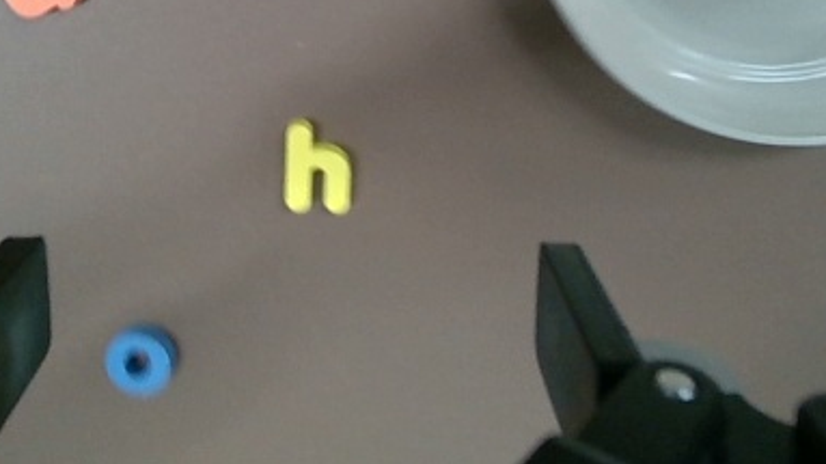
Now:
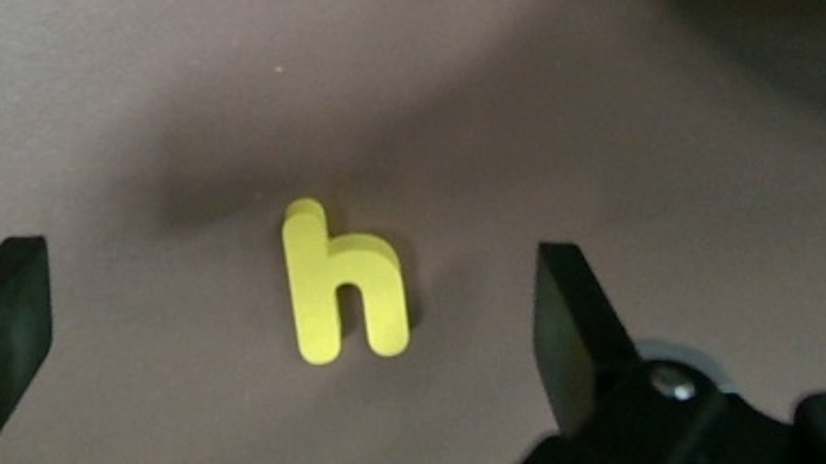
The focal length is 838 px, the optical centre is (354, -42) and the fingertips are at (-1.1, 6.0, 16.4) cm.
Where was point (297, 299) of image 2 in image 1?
[289, 173]
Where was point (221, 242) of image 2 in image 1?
[252, 135]
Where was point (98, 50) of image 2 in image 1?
[202, 18]
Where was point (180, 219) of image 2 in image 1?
[232, 119]
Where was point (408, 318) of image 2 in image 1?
[351, 196]
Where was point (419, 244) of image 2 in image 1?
[364, 156]
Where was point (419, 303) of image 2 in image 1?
[359, 189]
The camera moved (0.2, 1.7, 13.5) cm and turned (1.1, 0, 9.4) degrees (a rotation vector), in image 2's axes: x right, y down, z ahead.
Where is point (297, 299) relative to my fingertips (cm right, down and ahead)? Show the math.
In image 1: (289, 173)
Lens distortion: small
With the camera's turn undone = (289, 173) rotated by (-1.1, 0, -9.4) degrees = (326, 198)
Shift in y = 198 − 299 = -101 px
Pixels from centre = 198 − (-42) = 240 px
Depth = (focal length × move down − pixels from centre × move ahead) ÷ shift = (838 × 1.7 − 240 × 13.5) ÷ (-101) = (1424.6 − 3240) ÷ (-101) = -1815.4 ÷ (-101) = 18.0 cm
Right of the camera = (x − centre x) × depth ÷ focal length = (297 − 354) × 18.0 ÷ 838 = -1.2 cm
Down from the camera = (y − centre y) × depth ÷ focal length = (299 − (-42)) × 18.0 ÷ 838 = 7.3 cm
Offset = (right, down, depth) − fingertips = (-1.2, 7.3, 18.0) − (-1.1, 6.0, 16.4) = (-0.1, 1.3, 1.6) cm
Would the fingertips close on that exact spot? maybe
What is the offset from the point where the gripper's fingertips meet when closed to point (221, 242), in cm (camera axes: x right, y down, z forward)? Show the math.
In image 1: (252, 135)
Lens distortion: small
With the camera's turn undone = (252, 135) rotated by (-1.1, 0, -9.4) degrees = (283, 166)
Shift in y = 166 − 242 = -76 px
Pixels from centre = 166 − (-42) = 208 px
Depth = (focal length × move down − pixels from centre × move ahead) ÷ shift = (838 × 1.7 − 208 × 13.5) ÷ (-76) = (1424.6 − 2808) ÷ (-76) = -1383.4 ÷ (-76) = 18.2 cm
Right of the camera = (x − centre x) × depth ÷ focal length = (221 − 354) × 18.2 ÷ 838 = -2.9 cm
Down from the camera = (y − centre y) × depth ÷ focal length = (242 − (-42)) × 18.2 ÷ 838 = 6.2 cm
Offset = (right, down, depth) − fingertips = (-2.9, 6.2, 18.2) − (-1.1, 6.0, 16.4) = (-1.8, 0.2, 1.8) cm
Would the fingertips close on that exact spot? no
